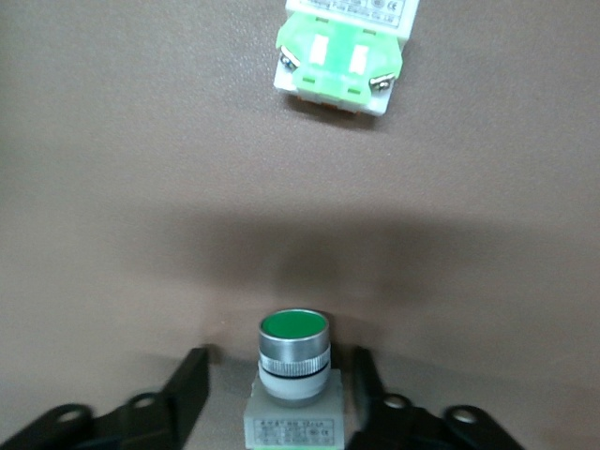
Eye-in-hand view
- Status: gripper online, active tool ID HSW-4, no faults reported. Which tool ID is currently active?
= The active tool ID is HSW-4.
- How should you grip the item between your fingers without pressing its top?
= By the sides of its base
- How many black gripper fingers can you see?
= Two
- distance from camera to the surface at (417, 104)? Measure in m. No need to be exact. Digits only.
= 0.13
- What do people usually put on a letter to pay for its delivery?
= A postage stamp
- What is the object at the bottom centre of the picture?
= A push button switch
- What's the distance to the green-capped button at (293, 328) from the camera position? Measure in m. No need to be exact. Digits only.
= 0.14
